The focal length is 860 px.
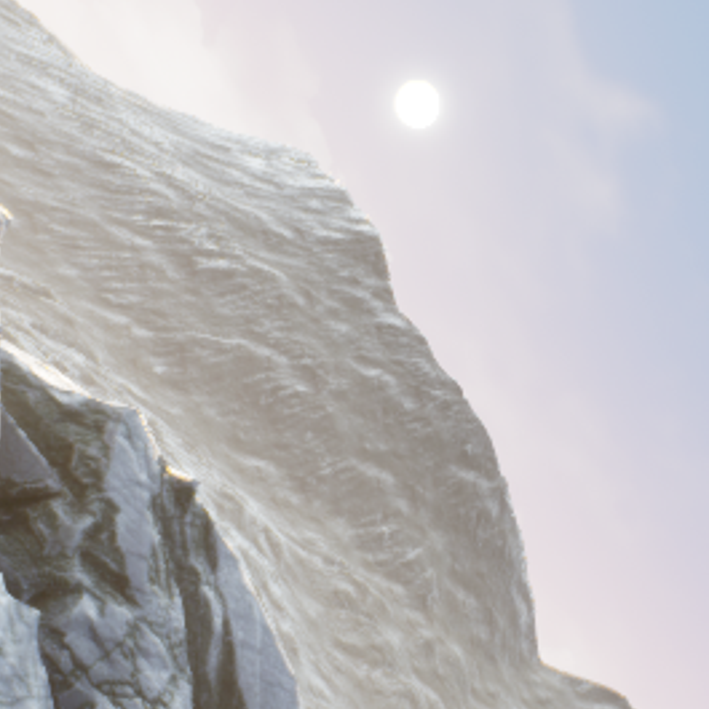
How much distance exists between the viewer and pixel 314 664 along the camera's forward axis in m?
62.2

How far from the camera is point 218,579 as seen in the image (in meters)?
25.1

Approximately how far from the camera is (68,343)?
245ft

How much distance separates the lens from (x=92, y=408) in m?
24.9

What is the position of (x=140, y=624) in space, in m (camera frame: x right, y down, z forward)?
(-5.09, 6.71, 21.66)

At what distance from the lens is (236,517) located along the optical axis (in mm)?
65060

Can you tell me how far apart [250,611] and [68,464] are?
6.86 m

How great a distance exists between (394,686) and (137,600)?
178 feet

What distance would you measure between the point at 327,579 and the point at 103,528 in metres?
57.8

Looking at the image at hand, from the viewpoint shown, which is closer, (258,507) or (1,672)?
(1,672)

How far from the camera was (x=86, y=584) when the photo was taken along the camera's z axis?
2089 centimetres

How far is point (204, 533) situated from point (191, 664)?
3.82 meters

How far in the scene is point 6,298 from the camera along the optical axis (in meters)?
70.6

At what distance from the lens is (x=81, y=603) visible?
20.3m

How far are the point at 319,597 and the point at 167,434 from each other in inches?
744

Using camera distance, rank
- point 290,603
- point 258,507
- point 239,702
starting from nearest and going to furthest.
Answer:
point 239,702, point 290,603, point 258,507

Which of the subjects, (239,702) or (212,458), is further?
(212,458)

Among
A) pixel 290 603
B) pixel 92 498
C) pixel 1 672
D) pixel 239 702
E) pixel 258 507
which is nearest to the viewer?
pixel 1 672

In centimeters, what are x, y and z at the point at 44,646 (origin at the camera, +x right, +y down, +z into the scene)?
(-654, 638, 1935)

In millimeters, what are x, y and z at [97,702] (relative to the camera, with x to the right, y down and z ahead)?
(-5443, 7646, 19278)

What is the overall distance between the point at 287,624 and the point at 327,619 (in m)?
11.8

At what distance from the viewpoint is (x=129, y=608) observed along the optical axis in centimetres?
2161
